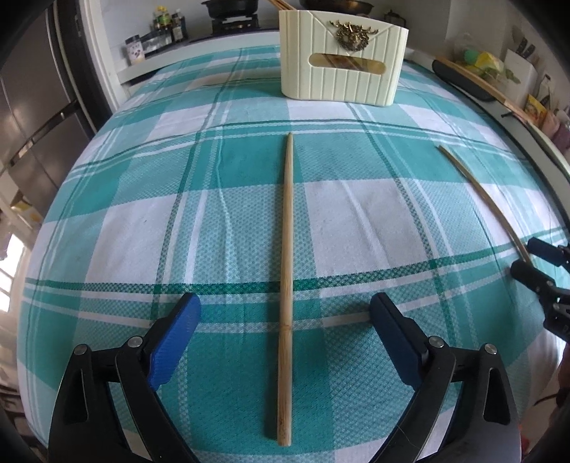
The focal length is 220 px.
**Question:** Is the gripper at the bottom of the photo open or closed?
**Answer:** It is open, with its two fingers spread apart.

**Question:** Quick one: depth of pixel (140,295)?
**Answer:** About 115 millimeters.

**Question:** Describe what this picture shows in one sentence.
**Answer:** Two dark gripper fingers reach over a table covered with a teal and white cloth, where a thin wooden stick lies in front of a cream container, with another stick by a dark gripper at the right edge and kitchen items in the background.

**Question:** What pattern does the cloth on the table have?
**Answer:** It has a plaid pattern of crossing bands and stripes.

**Question:** From where this photo was taken, how far away is pixel (342,357)?
**Answer:** About 97 millimeters.

**Question:** Need depth of the cream ribbed holder at (342,60) from the camera.
**Answer:** About 196 millimeters.

